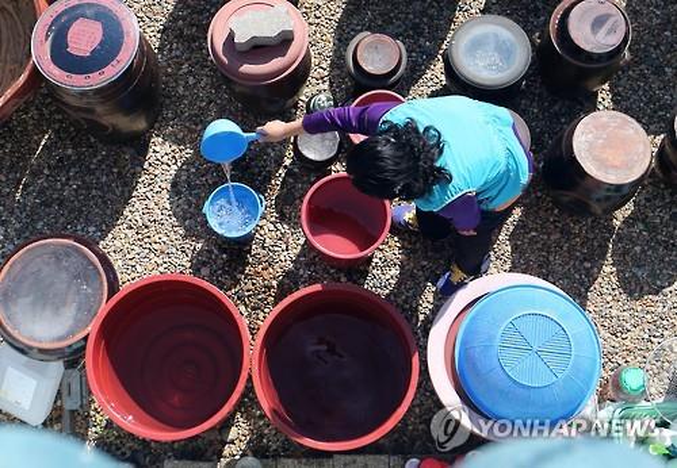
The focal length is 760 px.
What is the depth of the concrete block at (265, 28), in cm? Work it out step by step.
Edges: (232, 35), (292, 20)
True size ≈ 25.2 cm
Size in pixels = √((292 − 232)² + (35 − 20)²) = 62 px
Depth = focal length × true size ÷ size in pixels = 760 × 25.2 ÷ 62 = 308.9 cm
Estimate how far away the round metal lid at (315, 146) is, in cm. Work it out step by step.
Edges: (295, 147), (339, 145)
True size ≈ 18.8 cm
Size in pixels = √((339 − 295)² + (147 − 145)²) = 44 px
Depth = focal length × true size ÷ size in pixels = 760 × 18.8 ÷ 44 = 324.7 cm
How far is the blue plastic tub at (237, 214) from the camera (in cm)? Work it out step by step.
Edges: (202, 210), (264, 210)
True size ≈ 25.9 cm
Size in pixels = 264 − 202 = 62 px
Depth = focal length × true size ÷ size in pixels = 760 × 25.9 ÷ 62 = 317.5 cm
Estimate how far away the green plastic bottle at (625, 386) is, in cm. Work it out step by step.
Edges: (609, 383), (647, 383)
True size ≈ 15.0 cm
Size in pixels = 647 − 609 = 38 px
Depth = focal length × true size ÷ size in pixels = 760 × 15.0 ÷ 38 = 300.0 cm
